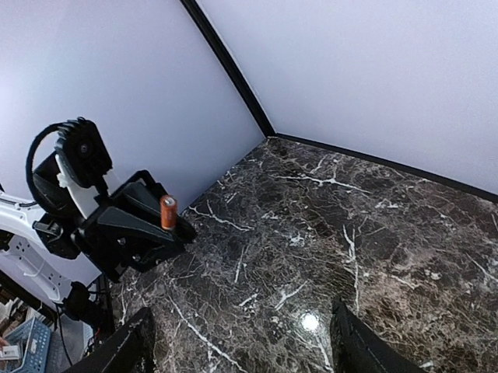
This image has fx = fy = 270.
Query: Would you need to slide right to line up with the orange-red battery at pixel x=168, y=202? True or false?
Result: False.
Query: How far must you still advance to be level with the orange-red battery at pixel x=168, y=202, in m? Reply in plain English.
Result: The forward distance from the fingertips along the gripper's axis to the orange-red battery at pixel x=168, y=202 is 0.084 metres.
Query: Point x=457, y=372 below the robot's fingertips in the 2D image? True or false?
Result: True.
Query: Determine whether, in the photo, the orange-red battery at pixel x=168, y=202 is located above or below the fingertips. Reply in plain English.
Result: In the photo, the orange-red battery at pixel x=168, y=202 is above the fingertips.
